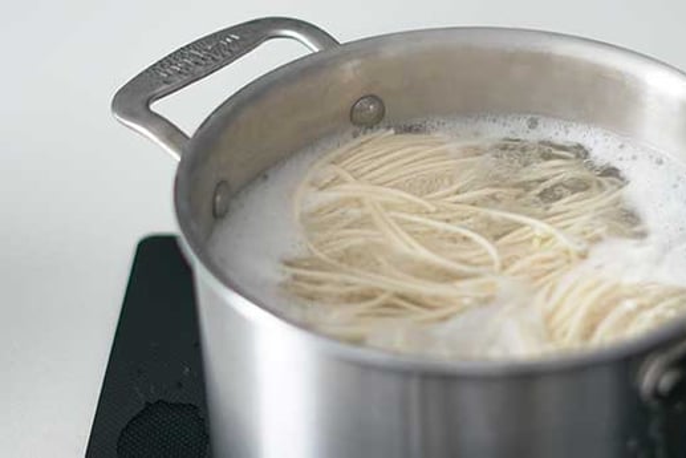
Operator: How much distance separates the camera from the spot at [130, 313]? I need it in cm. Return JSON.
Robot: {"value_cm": 92.2}
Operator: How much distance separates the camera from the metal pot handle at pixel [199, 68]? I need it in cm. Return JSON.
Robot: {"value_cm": 81.6}
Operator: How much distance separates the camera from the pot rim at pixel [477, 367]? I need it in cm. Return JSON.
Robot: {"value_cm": 65.3}
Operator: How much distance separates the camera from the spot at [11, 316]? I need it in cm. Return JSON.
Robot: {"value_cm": 93.6}
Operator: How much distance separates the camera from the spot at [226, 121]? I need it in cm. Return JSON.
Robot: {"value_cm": 78.3}
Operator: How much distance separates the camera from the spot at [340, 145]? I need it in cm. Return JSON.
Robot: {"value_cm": 86.0}
